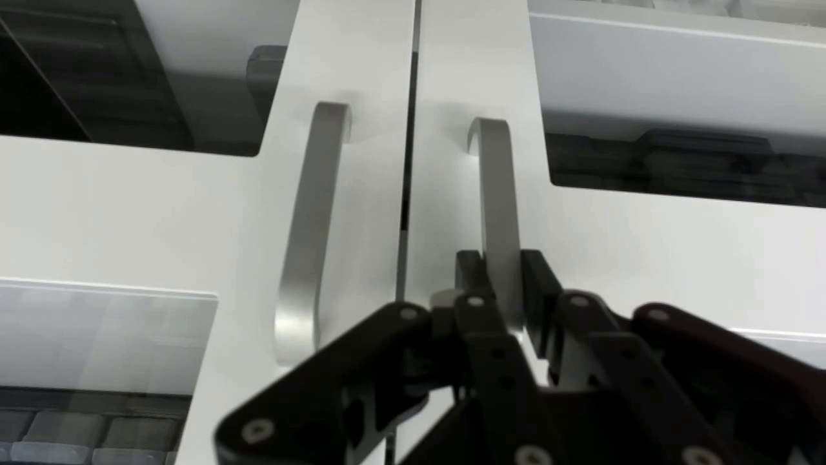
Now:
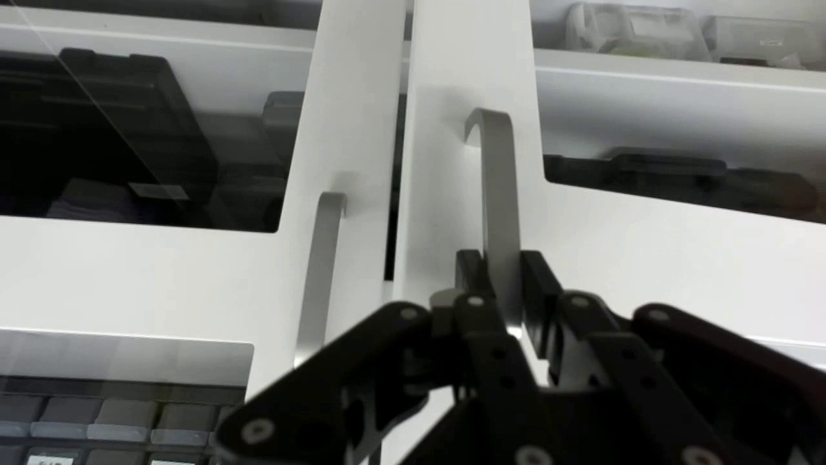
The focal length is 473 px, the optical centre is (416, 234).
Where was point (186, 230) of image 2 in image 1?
[133, 152]
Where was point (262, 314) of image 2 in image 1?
[232, 260]
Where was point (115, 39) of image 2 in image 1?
out of view
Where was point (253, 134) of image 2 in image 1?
[234, 101]
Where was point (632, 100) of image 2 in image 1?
[670, 61]
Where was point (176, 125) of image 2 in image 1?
[142, 78]
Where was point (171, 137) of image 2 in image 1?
[136, 93]
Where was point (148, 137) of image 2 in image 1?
[107, 90]
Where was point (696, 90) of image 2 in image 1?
[743, 50]
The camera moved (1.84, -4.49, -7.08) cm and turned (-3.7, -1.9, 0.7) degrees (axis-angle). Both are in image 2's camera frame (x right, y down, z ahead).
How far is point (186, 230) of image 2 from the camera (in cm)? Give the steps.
Same point in image 1: (133, 152)
Lens distortion: small
Without the rotation = (133, 152) rotated by (3.7, 1.9, -0.7) degrees = (149, 125)
Parallax in y = 125 - 230 = -105 px
Pixels from centre = 125 - 234 = -109 px
Depth = (focal length * move down - pixels from centre * move ahead) / parallax = (473 * (-4.49) - (-109) * (-7.08)) / (-105) = (-2123.77 - 771.72) / (-105) = -2895.49 / (-105) = 27.6 cm
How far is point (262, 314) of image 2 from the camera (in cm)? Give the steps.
Same point in image 1: (232, 260)
Lens distortion: small
Without the rotation = (232, 260) rotated by (3.7, 1.9, -0.7) degrees = (250, 231)
Parallax in y = 231 - 314 = -83 px
Pixels from centre = 231 - 234 = -3 px
Depth = (focal length * move down - pixels from centre * move ahead) / parallax = (473 * (-4.49) - (-3) * (-7.08)) / (-83) = (-2123.77 - 21.24) / (-83) = -2145.01 / (-83) = 25.8 cm
